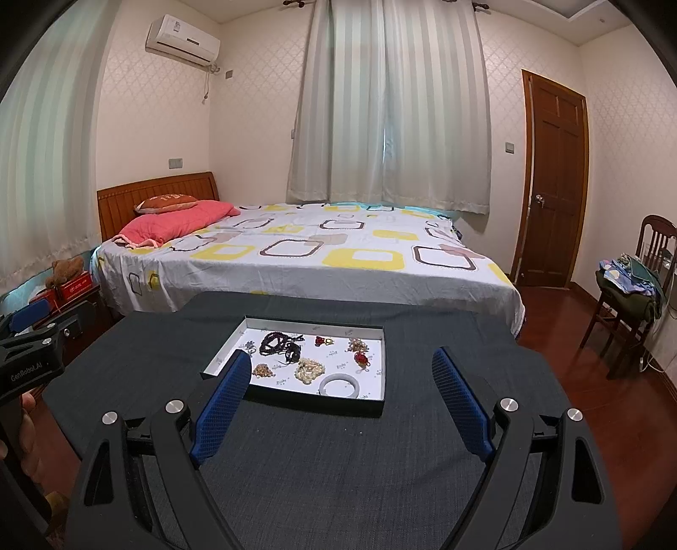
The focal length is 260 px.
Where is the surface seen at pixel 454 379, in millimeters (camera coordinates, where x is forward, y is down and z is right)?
(89, 37, 44)

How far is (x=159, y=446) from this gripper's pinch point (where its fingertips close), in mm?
97

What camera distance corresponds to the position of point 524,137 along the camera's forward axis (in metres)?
1.55

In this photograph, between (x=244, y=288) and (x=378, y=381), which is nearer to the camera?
(x=378, y=381)

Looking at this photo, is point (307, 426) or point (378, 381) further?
point (378, 381)

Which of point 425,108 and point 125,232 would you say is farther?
point 425,108

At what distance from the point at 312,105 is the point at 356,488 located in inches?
89.81

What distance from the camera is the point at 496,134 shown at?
160.0cm

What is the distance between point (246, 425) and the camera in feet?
1.14

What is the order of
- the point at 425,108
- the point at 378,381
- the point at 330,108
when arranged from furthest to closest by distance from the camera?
the point at 330,108
the point at 425,108
the point at 378,381

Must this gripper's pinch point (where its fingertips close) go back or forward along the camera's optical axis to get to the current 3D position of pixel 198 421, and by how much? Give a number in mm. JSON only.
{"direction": "back", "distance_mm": 64}

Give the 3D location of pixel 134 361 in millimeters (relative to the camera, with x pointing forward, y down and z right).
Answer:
(436, 181, -480)

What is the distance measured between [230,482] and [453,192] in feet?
6.97

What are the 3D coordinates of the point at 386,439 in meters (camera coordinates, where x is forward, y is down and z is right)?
(0.330, 0.230, 0.066)

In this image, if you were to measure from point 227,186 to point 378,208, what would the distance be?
1457mm

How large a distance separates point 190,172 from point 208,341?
81.36 inches

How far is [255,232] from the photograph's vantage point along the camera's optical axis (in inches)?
49.98

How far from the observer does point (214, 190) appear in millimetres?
2206

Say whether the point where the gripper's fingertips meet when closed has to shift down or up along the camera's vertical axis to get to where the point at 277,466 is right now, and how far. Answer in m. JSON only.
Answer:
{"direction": "down", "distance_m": 0.215}

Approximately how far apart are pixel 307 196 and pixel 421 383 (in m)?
1.91

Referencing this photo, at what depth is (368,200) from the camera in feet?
6.46

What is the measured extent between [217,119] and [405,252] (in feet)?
7.58

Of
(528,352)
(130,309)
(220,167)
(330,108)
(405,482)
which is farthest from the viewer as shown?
(220,167)

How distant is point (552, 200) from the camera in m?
1.65

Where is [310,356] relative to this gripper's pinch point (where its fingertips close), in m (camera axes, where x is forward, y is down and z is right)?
(0.381, 0.110, -0.064)

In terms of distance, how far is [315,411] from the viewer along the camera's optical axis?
1.259 ft

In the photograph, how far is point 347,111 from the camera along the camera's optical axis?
171.1 centimetres
